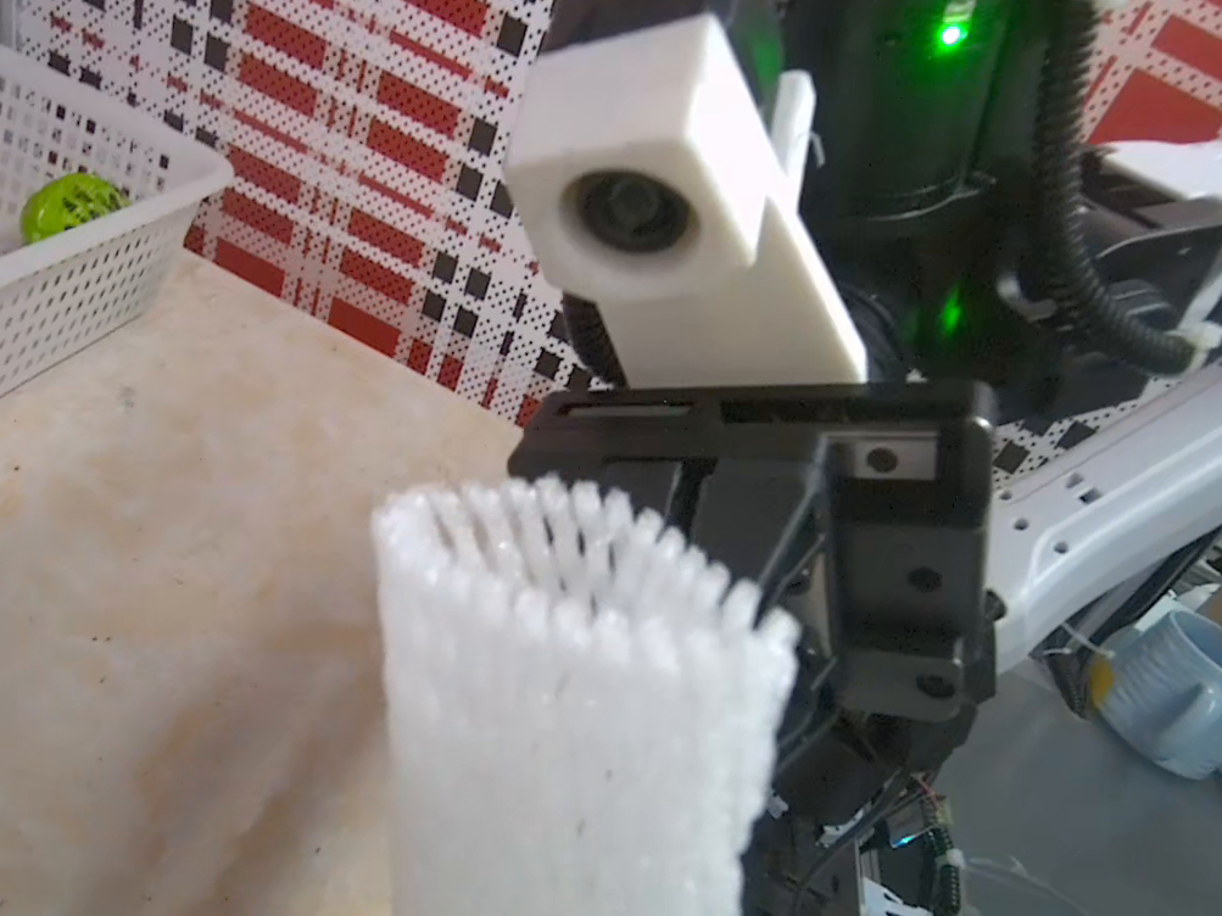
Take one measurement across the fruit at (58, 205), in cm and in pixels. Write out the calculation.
True size ≈ 5.7 cm
Endpoints: (20, 220), (112, 184)
Size in the image = √((112 − 20)² + (220 − 184)²) = 99 px
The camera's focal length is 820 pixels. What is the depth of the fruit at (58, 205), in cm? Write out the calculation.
Distance = focal length × true size ÷ size in the image = 820 × 5.7 ÷ 99 = 47.2 cm
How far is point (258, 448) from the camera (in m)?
0.516
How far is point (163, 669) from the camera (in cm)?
37.1
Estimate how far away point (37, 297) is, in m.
0.416
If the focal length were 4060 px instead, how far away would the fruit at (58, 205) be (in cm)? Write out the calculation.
Distance = focal length × true size ÷ size in the image = 4060 × 5.7 ÷ 99 = 233.8 cm
